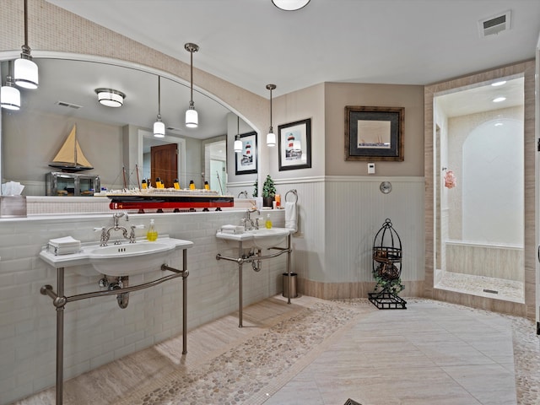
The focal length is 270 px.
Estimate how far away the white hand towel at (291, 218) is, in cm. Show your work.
Endpoints: (290, 201), (291, 230)
Real size: about 35.1 cm
Size in pixels = sqrt((291 - 290)^2 + (230 - 201)^2) = 29 px
Depth = focal length * real size / size in pixels = 270 * 35.1 / 29 = 326.8 cm
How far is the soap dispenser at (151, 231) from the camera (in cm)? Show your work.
Endpoints: (152, 218), (152, 241)
Real size: about 17.0 cm
Size in pixels = 241 - 218 = 23 px
Depth = focal length * real size / size in pixels = 270 * 17.0 / 23 = 199.6 cm
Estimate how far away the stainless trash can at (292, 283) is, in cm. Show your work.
Endpoints: (292, 272), (292, 298)
Real size: about 30.1 cm
Size in pixels = 298 - 272 = 26 px
Depth = focal length * real size / size in pixels = 270 * 30.1 / 26 = 312.6 cm
